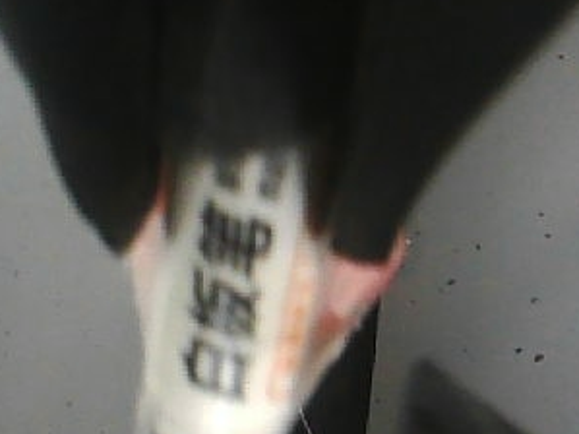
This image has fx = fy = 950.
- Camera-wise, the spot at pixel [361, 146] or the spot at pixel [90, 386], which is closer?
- the spot at pixel [361, 146]
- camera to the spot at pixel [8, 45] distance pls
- 7.0cm
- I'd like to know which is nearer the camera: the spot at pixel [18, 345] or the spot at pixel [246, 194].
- the spot at pixel [246, 194]
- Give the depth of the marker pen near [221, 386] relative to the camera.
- 7.9cm
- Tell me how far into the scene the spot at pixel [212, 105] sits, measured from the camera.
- 7.0cm
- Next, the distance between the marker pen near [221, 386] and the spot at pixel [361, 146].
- 2.4cm
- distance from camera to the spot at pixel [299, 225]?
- 7.2cm
